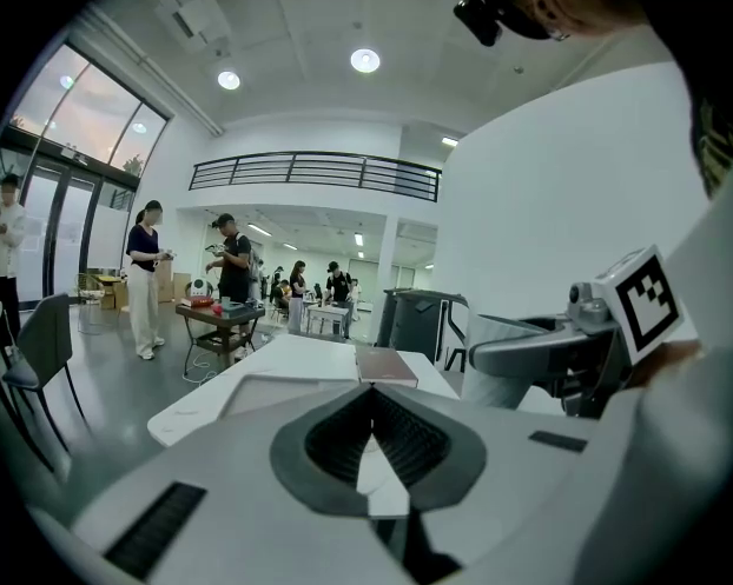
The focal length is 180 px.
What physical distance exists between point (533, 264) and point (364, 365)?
137.6cm

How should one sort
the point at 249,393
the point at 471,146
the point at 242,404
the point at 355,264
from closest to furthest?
the point at 242,404 < the point at 249,393 < the point at 471,146 < the point at 355,264

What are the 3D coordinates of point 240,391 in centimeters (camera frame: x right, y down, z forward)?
(-29.8, 23.4, 34.0)

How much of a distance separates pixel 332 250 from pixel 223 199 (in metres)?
3.689

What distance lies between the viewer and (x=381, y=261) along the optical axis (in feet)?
10.079

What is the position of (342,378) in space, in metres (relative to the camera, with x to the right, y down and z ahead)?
(-0.071, 0.251, 0.487)

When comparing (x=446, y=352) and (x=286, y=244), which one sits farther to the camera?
(x=286, y=244)

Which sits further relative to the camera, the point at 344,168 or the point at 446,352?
the point at 344,168

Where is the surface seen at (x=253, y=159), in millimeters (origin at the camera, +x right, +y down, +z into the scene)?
(-2641, -3132, 3226)

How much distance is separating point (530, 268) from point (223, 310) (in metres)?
2.470

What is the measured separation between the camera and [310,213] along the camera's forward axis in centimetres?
360.0

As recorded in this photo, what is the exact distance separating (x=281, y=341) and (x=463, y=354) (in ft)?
4.511

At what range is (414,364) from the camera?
0.700m

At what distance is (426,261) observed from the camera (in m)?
5.601

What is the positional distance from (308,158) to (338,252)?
3319 millimetres

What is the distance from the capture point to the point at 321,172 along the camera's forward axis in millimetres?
3205

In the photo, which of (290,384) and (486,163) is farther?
(486,163)

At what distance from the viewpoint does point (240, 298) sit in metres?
1.759

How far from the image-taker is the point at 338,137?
10.557ft

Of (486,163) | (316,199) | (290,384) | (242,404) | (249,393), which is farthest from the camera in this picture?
(316,199)

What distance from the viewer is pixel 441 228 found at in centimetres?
287.3

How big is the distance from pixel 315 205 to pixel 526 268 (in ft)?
10.780

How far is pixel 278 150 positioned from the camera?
323.0 centimetres
